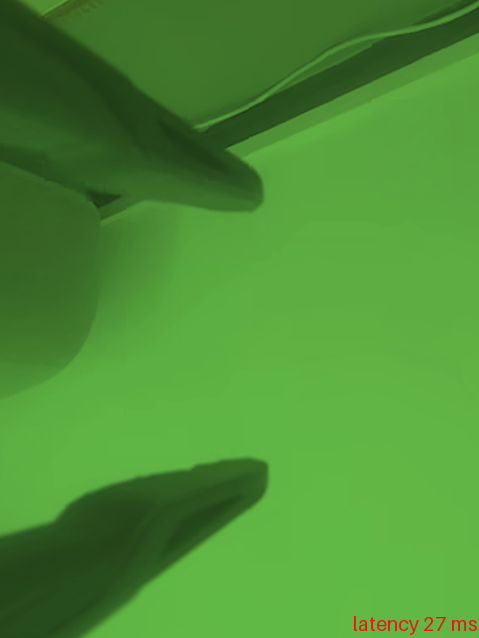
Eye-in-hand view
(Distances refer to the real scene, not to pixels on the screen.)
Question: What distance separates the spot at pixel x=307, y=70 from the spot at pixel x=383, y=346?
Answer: 14.6 in

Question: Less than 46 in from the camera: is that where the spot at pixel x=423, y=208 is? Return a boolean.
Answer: True

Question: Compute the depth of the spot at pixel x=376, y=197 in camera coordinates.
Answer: 28.6 in

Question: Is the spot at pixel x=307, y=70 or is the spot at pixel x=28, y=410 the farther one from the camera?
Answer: The spot at pixel x=28, y=410

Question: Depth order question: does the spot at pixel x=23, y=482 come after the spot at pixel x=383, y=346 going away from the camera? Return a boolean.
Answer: True

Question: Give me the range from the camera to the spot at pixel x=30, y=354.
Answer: 28.7 in

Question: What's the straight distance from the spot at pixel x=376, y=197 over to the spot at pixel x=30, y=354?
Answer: 17.2 in

